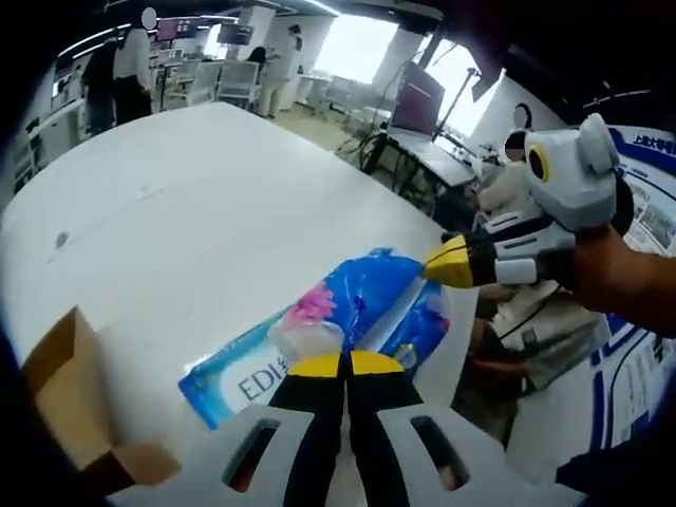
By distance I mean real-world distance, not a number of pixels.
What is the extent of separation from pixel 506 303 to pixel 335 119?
4140 millimetres

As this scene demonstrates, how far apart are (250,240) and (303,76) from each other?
433.0cm

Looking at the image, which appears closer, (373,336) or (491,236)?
(373,336)

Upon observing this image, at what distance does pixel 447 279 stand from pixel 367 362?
0.103 m

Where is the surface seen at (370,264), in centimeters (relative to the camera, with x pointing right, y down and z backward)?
(1.7, 0.9, -15.9)

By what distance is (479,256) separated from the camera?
14.0 cm

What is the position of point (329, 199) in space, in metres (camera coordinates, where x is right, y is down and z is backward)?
(-0.034, -0.105, -0.434)

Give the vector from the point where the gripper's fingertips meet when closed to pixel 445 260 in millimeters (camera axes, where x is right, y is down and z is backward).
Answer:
(79, -44, -37)

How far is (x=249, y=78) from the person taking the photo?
1944 millimetres

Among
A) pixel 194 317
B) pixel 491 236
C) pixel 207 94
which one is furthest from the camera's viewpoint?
pixel 207 94

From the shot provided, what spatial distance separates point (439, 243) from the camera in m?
0.473

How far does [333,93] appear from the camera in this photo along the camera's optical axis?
3.602 meters

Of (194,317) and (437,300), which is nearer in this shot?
(437,300)

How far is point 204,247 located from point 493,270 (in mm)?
324

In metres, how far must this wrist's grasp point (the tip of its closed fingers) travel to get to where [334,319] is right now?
0.015

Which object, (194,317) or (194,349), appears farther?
(194,317)

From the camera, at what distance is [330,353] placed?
108mm

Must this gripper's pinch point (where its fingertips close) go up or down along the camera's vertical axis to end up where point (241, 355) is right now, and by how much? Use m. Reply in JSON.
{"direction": "down", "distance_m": 0.038}

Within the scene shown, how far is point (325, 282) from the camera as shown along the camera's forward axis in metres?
0.140

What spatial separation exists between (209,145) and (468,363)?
0.995 m

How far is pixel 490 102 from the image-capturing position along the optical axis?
2.605 m

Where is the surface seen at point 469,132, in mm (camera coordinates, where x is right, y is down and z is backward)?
(2194, -2126, -3119)

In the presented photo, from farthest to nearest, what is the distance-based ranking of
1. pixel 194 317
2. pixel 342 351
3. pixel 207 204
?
1. pixel 207 204
2. pixel 194 317
3. pixel 342 351

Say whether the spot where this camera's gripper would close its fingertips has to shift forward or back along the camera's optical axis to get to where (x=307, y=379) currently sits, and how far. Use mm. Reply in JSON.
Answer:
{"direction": "back", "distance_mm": 48}

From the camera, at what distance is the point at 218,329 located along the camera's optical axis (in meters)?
0.201

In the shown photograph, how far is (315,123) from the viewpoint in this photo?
3.228 metres

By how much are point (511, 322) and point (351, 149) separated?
8.341ft
